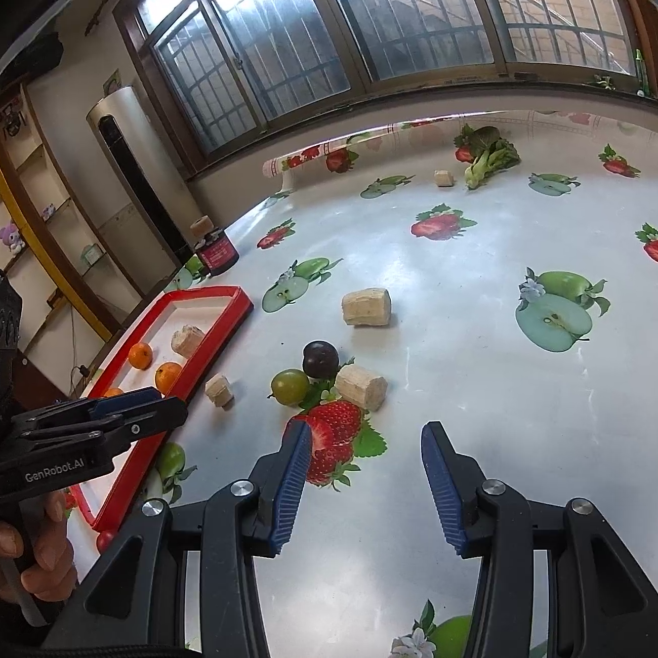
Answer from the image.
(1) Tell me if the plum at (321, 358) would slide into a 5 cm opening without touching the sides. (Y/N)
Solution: Y
